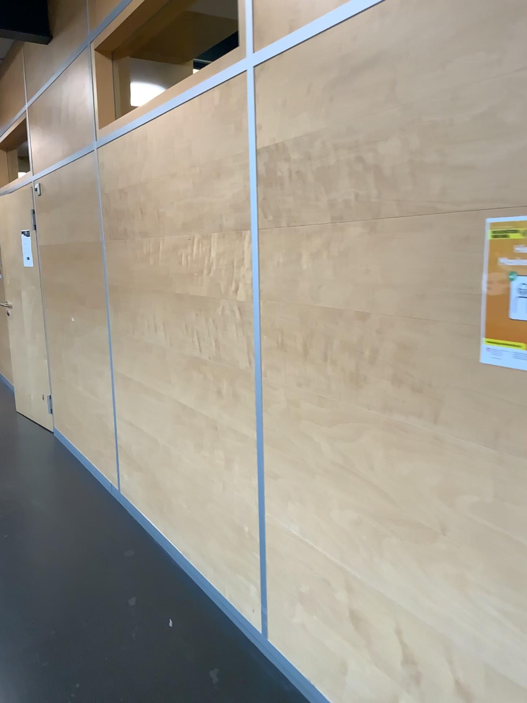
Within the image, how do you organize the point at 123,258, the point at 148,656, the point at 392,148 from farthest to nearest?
the point at 123,258 → the point at 148,656 → the point at 392,148

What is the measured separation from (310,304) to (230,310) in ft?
1.60

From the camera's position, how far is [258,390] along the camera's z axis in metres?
2.06

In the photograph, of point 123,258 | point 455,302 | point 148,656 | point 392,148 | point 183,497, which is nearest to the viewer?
point 455,302

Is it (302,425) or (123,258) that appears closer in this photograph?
(302,425)

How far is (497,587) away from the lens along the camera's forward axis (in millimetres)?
1251

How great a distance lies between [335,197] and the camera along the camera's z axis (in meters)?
1.58

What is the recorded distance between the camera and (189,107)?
7.46 ft

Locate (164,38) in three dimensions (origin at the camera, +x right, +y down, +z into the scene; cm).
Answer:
(-50, -155, 296)

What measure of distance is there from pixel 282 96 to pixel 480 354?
1000 millimetres

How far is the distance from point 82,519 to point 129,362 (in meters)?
0.93

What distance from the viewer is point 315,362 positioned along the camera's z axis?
5.70 ft

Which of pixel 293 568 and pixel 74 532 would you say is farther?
pixel 74 532

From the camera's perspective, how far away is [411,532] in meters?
1.46

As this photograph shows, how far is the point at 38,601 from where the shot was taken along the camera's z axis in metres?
2.51

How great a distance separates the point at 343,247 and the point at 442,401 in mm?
500

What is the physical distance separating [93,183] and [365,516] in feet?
8.81

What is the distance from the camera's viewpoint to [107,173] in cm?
322

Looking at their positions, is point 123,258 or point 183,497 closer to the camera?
point 183,497

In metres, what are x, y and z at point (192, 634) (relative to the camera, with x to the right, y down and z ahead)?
(-0.27, 1.13, 2.27)

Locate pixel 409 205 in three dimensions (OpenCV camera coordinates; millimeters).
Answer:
(341, -321, 1356)

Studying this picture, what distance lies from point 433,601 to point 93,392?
114 inches

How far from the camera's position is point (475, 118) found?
1.18 m
